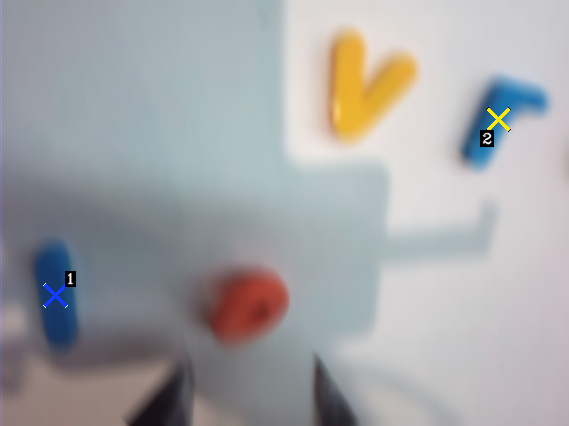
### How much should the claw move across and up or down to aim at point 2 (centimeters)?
6.5 centimetres right, then 4.5 centimetres up

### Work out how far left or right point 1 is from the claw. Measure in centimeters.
5.7 centimetres left

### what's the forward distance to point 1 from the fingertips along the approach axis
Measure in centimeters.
roughly 2.1 centimetres

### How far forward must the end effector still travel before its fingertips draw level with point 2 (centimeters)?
roughly 4.8 centimetres

